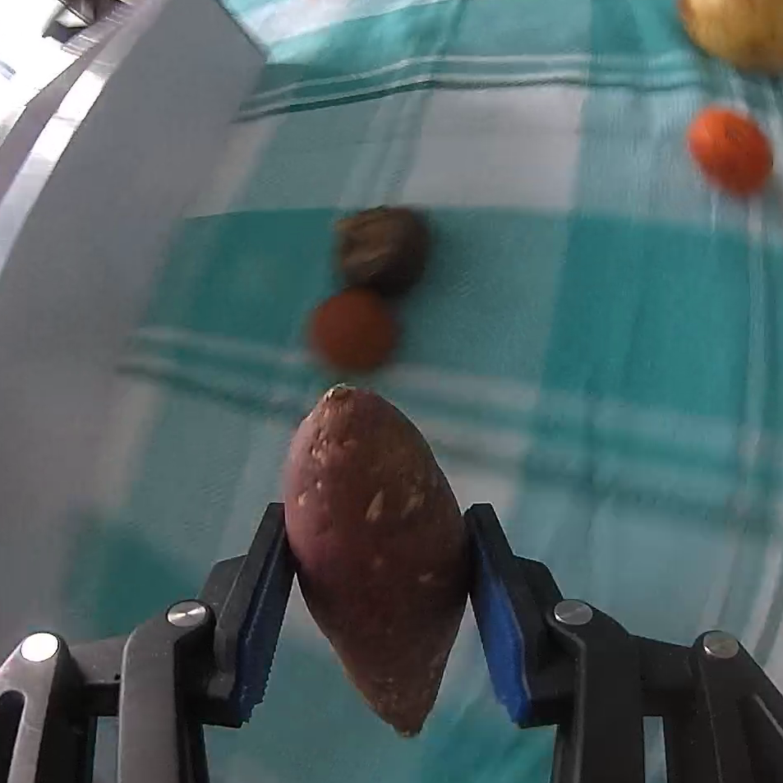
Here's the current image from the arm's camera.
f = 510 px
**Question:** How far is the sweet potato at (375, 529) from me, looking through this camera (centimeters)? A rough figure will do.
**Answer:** 9 centimeters

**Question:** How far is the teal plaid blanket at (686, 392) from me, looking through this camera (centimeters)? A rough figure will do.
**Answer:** 14 centimeters

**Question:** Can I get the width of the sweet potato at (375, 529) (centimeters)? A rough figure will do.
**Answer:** 3 centimeters

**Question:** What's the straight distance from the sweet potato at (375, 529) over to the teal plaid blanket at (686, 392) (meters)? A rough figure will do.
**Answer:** 0.11 meters

